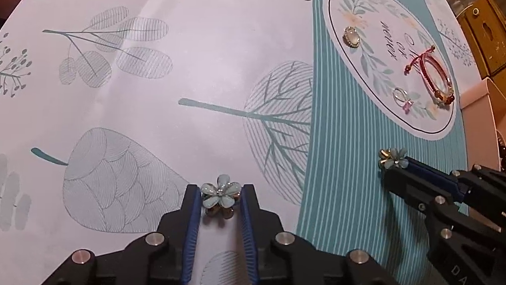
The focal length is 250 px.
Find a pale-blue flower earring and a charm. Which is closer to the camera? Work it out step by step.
Pale-blue flower earring: at (219, 197), depth ≈ 12.4 cm
Charm: at (388, 157), depth ≈ 15.1 cm
Comparison: 12.4 < 15.1
Answer: pale-blue flower earring
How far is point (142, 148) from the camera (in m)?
0.14
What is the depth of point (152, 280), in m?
0.06
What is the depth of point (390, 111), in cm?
17.0
